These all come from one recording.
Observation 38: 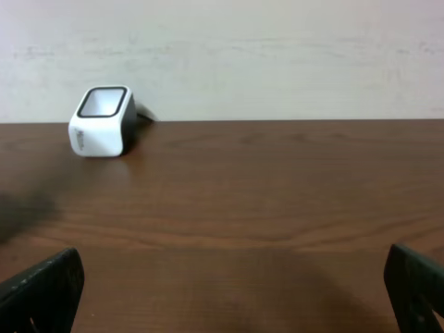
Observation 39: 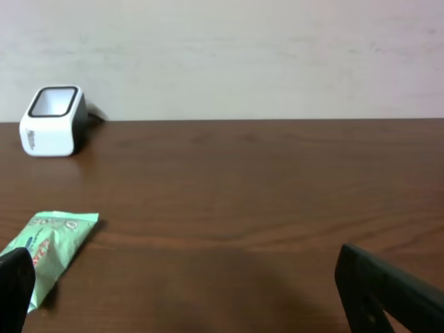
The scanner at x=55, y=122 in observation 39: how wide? 11.2 cm
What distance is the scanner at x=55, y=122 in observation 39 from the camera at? 46.2 cm
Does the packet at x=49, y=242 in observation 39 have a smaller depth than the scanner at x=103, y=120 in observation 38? yes
